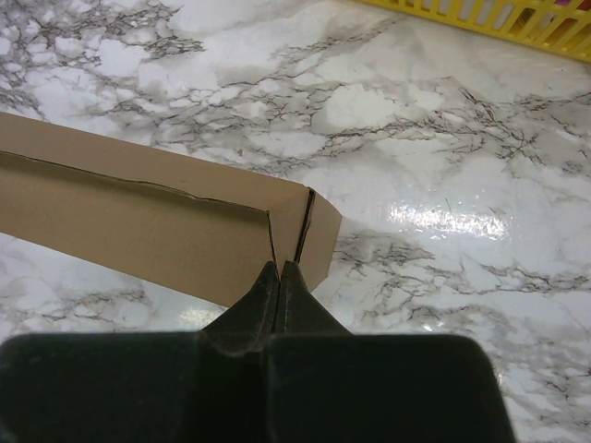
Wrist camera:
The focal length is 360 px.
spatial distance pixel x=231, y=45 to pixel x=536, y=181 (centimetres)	32
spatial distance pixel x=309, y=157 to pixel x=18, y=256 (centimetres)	34
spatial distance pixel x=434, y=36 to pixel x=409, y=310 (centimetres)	25
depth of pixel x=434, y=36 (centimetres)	33
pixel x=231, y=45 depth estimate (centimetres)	37
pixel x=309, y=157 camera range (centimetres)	35
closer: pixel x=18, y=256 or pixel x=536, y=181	pixel x=536, y=181
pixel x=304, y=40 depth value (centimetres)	36
